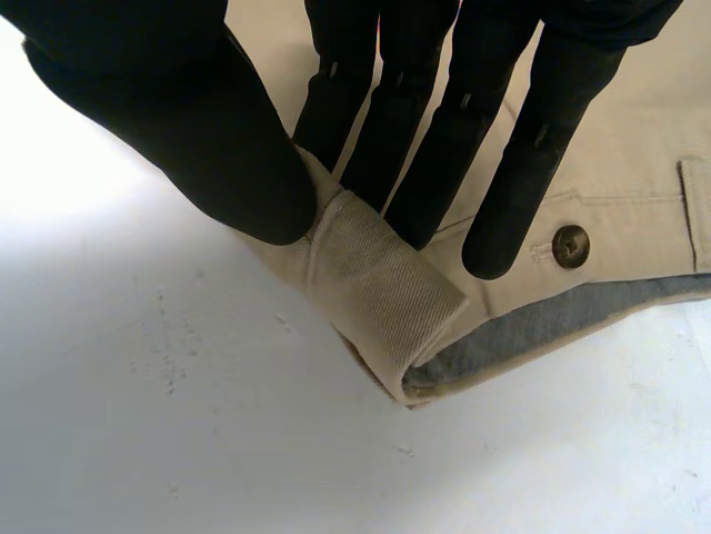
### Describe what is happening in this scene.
A black robotic hand is reaching down from the top and holding the edge of a beige garment, which looks like a pair of trousers. The garment has a brown button and a grey inner lining, and it lies on a white surface with a few faint marks.

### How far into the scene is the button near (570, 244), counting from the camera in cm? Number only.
19.5

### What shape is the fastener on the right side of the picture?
Round

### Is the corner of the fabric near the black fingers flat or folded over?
Folded over

